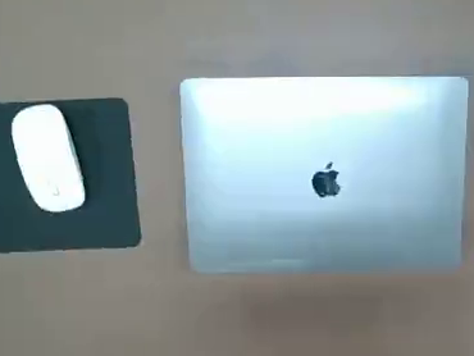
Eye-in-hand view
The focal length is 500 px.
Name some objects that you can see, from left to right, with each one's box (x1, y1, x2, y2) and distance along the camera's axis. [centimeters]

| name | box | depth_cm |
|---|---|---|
| white computer mouse | [12, 104, 86, 213] | 51.5 |
| silver laptop | [181, 77, 468, 273] | 54.1 |

